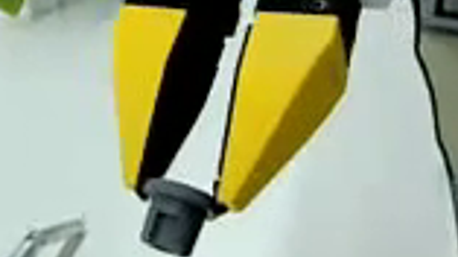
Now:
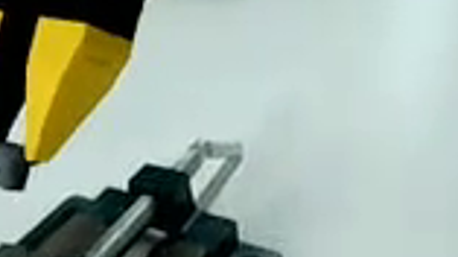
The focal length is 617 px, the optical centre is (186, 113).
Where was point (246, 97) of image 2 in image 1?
[92, 160]
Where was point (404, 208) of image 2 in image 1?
out of view
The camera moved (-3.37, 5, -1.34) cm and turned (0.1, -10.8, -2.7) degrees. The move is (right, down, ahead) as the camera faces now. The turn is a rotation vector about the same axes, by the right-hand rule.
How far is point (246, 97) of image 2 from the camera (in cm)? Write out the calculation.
Same point in image 1: (92, 160)
Lens distortion: small
Without the rotation = (92, 160) rotated by (-0.1, 10.8, 2.7) degrees = (207, 159)
Parallax in y = 159 - 97 = 62 px
Pixels from centre = 159 - 113 = 46 px
Depth = (focal length · move down - pixels from centre · move ahead) / parallax = (617 · 5 - 46 · (-1.34)) / 62 = (3085 - (-61.64)) / 62 = 3146.64 / 62 = 50.8 cm
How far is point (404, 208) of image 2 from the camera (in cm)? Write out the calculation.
Same point in image 1: out of view, so can't triangulate
Estimated depth ≈ 36.0 cm
